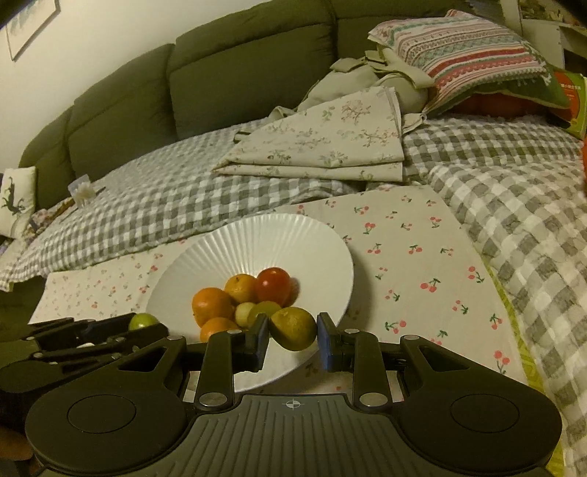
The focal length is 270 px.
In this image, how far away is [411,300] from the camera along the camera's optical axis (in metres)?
0.22

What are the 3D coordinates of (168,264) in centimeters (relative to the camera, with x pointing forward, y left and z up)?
(36.9, 18.3, -1.5)

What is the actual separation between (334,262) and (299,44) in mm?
744

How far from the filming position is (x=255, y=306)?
0.23m

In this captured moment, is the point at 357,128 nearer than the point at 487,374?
No

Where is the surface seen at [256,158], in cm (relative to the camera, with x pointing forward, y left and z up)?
(39.8, 5.8, 14.6)

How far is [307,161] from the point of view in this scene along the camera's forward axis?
38.2 cm

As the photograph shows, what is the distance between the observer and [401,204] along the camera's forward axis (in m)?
0.30

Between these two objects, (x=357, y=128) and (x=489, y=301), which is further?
(x=357, y=128)

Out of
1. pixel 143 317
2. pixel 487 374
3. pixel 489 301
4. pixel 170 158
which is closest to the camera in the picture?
pixel 487 374

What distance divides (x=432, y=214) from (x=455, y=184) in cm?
5.3

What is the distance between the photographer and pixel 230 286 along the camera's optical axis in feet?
0.85

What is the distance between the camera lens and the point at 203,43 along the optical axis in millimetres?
693

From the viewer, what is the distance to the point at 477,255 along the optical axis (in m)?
0.21

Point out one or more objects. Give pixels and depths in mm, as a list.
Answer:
- yellow-green fruit (293, 328): 126 mm
- piled fruits (239, 297): 253 mm

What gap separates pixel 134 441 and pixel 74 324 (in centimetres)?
18.9

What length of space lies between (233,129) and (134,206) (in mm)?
416

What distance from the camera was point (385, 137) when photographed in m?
0.37
